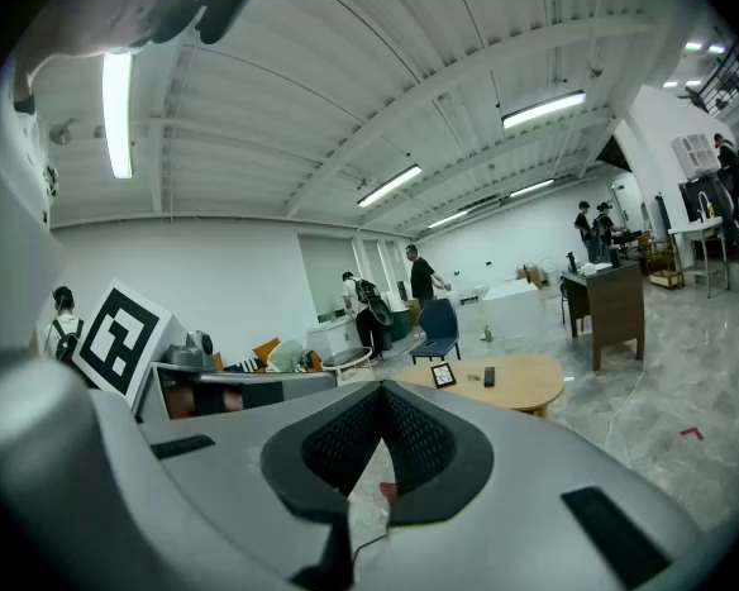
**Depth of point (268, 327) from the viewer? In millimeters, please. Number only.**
2562

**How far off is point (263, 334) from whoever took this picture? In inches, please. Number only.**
97.5

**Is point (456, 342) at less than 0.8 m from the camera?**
no

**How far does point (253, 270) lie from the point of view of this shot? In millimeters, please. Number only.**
2549

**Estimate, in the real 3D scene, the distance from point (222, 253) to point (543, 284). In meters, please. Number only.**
7.129

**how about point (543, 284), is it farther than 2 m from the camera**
yes

